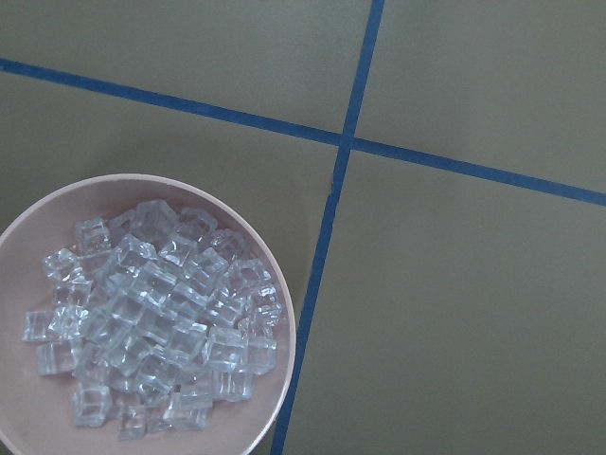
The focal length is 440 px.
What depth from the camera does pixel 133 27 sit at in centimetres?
36.0

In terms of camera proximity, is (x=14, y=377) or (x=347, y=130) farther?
(x=347, y=130)

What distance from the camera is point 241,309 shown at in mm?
314

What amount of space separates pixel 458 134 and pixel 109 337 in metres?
0.312

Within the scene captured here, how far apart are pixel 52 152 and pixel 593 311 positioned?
1.541ft

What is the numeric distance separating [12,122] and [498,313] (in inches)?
17.07

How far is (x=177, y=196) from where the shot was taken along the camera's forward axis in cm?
29.4

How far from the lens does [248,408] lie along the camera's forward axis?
1.021 feet

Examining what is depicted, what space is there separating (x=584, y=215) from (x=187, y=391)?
1.135ft

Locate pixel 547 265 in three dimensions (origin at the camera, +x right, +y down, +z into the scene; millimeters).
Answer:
(204, 33, 366)

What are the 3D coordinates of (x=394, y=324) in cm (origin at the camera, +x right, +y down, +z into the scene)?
(7.5, 8.2, 36.6)

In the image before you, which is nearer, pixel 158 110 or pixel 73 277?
pixel 73 277

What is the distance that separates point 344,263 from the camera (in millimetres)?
364

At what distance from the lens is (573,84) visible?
0.363 metres

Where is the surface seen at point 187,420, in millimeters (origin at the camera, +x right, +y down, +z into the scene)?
(-84, 139, 312)

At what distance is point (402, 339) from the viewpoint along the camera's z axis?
1.201 ft

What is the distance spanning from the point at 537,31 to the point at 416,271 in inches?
8.76

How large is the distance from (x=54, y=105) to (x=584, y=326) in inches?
18.84

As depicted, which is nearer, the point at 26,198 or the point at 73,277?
the point at 73,277

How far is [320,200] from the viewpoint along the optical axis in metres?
0.363

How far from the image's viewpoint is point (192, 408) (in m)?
0.314
